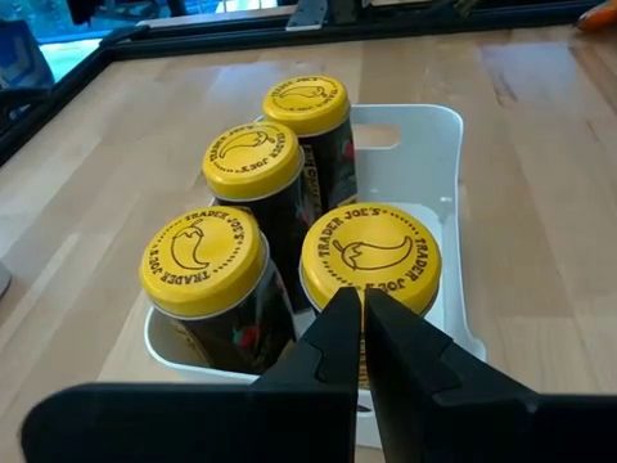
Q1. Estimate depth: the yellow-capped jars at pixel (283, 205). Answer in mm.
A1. The depth is 201 mm.

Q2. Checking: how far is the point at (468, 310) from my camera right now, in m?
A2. It's 0.251 m away.

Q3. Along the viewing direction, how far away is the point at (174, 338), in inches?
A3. That's 7.0 in.

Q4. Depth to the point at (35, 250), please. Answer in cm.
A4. 34.9 cm from the camera.

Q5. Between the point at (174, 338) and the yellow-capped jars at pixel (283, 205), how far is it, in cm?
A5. Best guess: 7.8 cm.

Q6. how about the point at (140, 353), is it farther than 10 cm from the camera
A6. Yes.

